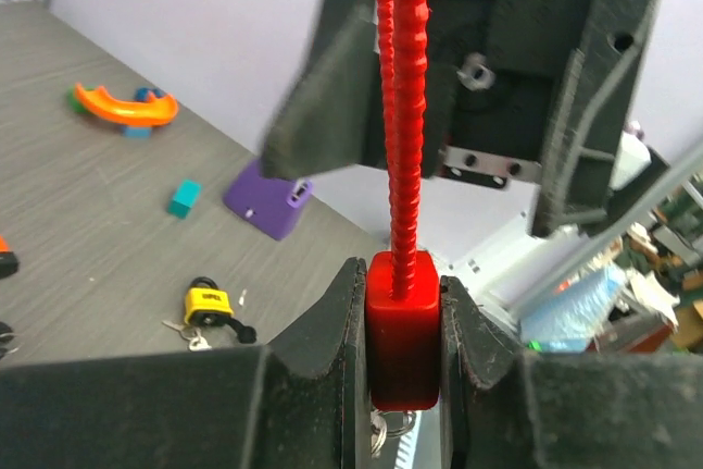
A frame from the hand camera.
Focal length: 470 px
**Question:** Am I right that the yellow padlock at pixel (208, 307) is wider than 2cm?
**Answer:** Yes

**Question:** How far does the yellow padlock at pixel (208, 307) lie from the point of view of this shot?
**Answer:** 53.1cm

